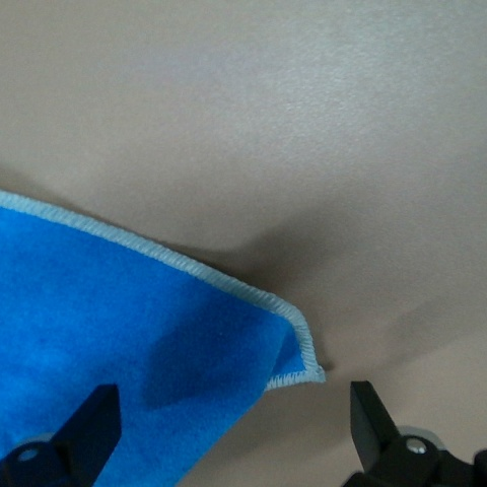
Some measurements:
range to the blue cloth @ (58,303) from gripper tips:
8 cm
